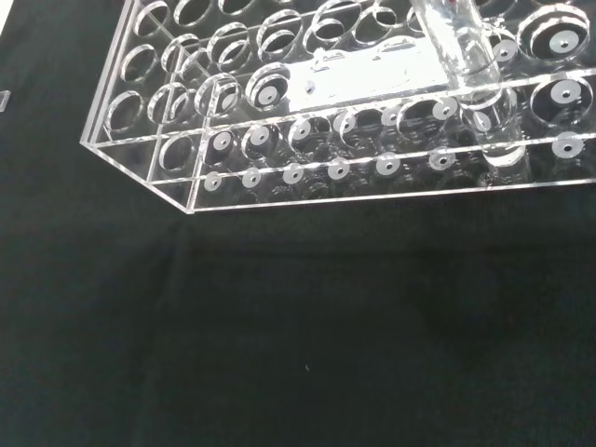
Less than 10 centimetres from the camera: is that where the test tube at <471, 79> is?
no
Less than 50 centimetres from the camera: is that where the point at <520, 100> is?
yes
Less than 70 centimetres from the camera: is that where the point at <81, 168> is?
yes
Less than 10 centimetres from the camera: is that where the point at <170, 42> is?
no
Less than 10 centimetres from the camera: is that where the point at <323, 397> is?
no
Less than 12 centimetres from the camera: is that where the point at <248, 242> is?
no
